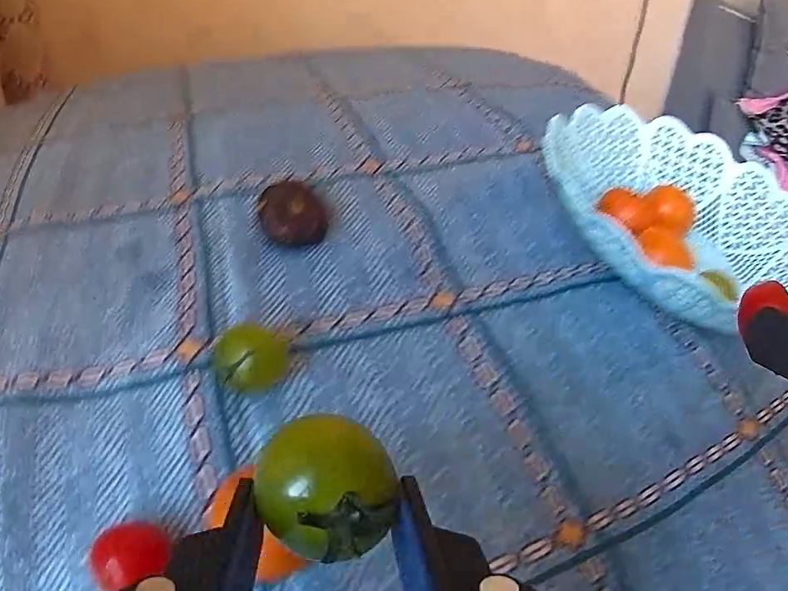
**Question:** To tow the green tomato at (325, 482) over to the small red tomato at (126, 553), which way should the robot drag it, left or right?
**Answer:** Left

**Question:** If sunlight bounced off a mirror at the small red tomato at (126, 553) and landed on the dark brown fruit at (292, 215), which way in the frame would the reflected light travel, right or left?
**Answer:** Right

